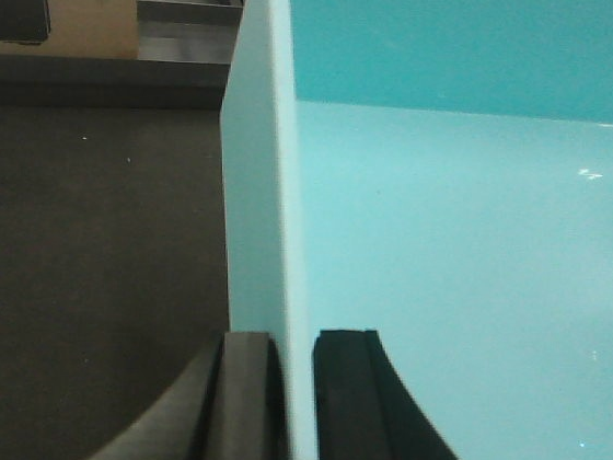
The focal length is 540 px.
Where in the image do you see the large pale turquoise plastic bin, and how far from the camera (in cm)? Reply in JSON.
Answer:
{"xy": [461, 249], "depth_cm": 23.1}

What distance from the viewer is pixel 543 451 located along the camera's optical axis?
222mm

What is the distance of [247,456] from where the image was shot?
0.080 metres

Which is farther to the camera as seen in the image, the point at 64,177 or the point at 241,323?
the point at 64,177

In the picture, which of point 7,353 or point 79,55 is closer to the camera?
point 7,353

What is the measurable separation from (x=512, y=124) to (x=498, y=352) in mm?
103

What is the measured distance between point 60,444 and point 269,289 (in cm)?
42.6

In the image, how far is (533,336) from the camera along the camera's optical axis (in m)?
0.231

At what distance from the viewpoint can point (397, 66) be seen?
8.90 inches

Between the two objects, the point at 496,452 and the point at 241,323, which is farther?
the point at 496,452

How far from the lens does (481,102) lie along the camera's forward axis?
244 mm

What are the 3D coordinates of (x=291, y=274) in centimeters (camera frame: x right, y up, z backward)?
(-0.3, -0.9, -10.4)

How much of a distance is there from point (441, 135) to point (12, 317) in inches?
18.84

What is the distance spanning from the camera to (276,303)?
0.114 metres

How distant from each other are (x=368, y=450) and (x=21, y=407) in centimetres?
49.3

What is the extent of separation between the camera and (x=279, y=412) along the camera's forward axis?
0.093 m

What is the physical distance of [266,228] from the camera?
131mm

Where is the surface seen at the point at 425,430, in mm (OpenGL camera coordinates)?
(17, -29, -80)
